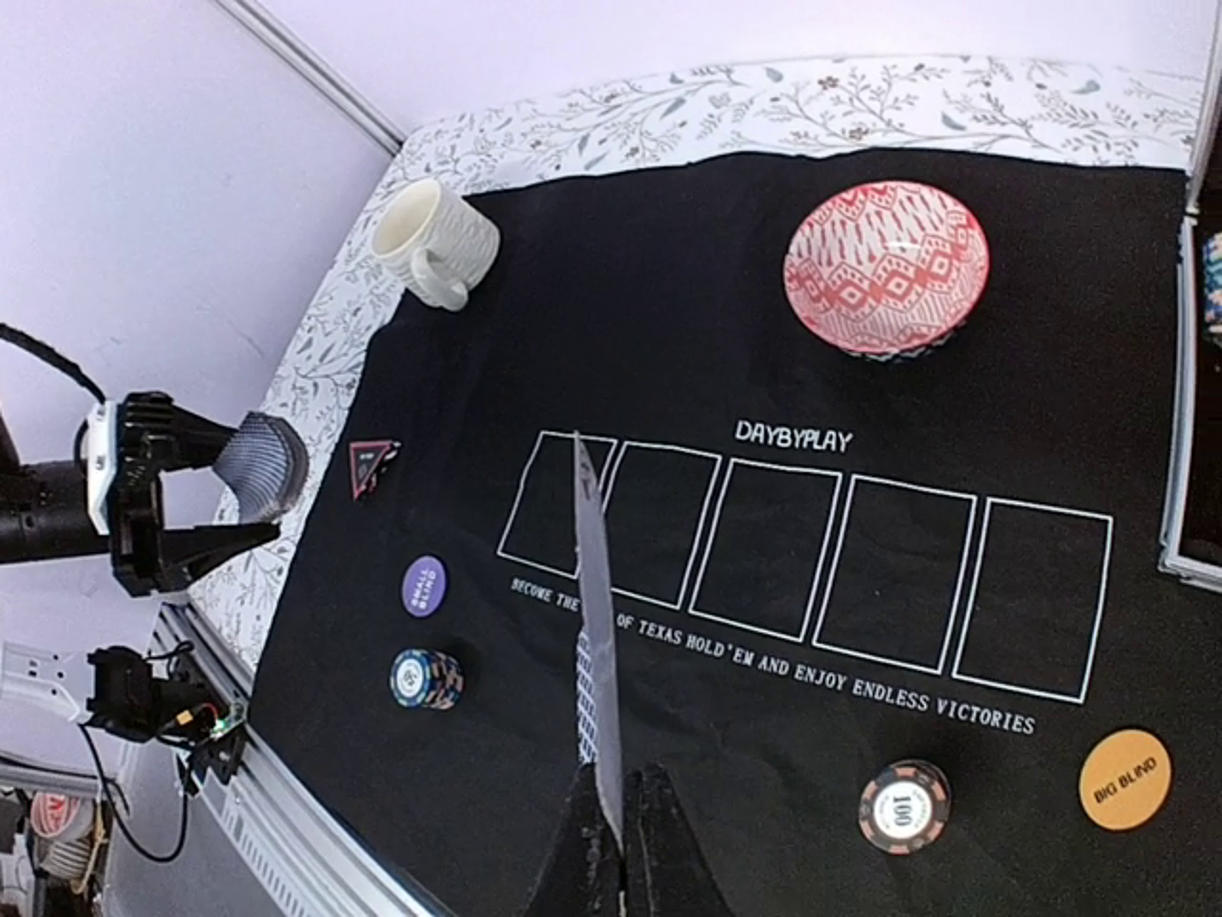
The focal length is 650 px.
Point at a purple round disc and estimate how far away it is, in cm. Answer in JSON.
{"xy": [426, 574], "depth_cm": 48.1}
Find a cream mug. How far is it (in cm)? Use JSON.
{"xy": [434, 239], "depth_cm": 53.1}
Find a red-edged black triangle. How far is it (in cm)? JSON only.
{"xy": [367, 457], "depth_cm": 56.3}
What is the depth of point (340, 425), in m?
0.622
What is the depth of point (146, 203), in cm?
60.8
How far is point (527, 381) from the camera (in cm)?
50.2
